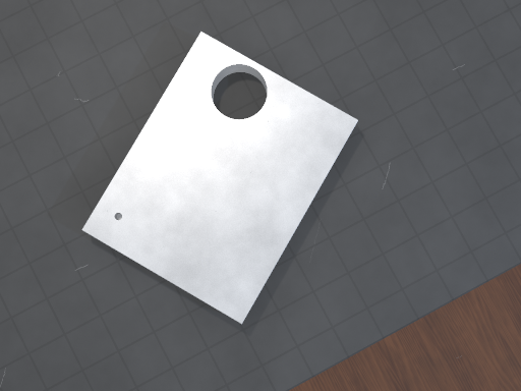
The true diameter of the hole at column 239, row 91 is 0.050 m.
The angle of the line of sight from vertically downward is 4°.
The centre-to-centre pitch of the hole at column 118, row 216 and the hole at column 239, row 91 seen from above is 0.154 m.
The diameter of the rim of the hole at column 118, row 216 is 0.007 m.
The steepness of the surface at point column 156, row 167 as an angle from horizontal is 0°.
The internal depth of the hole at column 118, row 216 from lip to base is 0.008 m.
